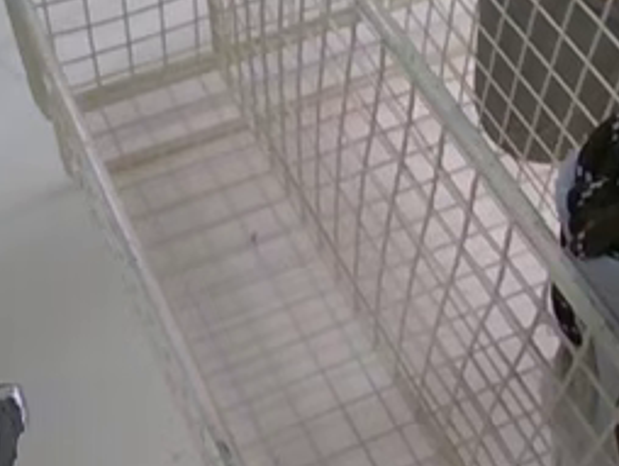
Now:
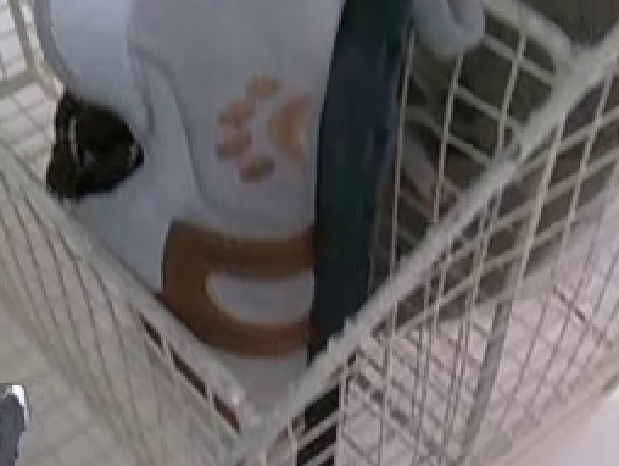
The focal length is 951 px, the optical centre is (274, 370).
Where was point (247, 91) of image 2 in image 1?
out of view
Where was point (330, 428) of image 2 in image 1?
out of view
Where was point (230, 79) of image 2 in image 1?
out of view
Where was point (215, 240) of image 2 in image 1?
out of view
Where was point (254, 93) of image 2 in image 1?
out of view
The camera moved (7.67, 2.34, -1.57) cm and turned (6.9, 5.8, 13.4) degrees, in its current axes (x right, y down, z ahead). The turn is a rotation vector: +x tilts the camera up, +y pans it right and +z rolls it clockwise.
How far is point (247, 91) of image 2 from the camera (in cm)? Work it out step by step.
Same point in image 1: out of view, so can't triangulate
Depth by eye ≈ 15.1 cm
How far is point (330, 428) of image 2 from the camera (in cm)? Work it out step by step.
Same point in image 1: out of view, so can't triangulate
Depth by eye ≈ 20.9 cm
